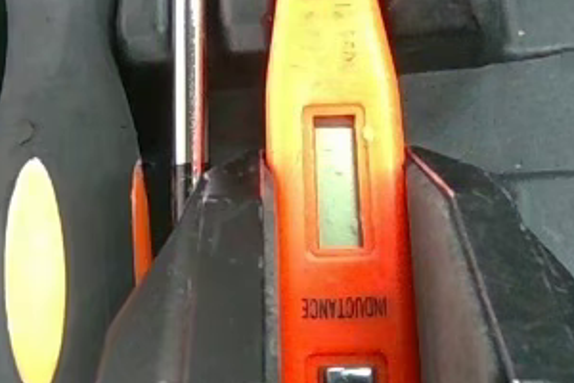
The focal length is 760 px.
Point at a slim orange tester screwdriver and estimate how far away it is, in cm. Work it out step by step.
Pixel: (335, 194)
Opposite edges: (275, 193), (405, 189)
Span in the image = sqrt((405 - 275)^2 + (193 - 189)^2) = 130 px
Real span: about 1.6 cm
Depth = focal length * real span / span in the image = 760 * 1.6 / 130 = 9.4 cm
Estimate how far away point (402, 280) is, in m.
0.087
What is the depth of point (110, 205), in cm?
10.6
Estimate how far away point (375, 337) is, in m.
0.085
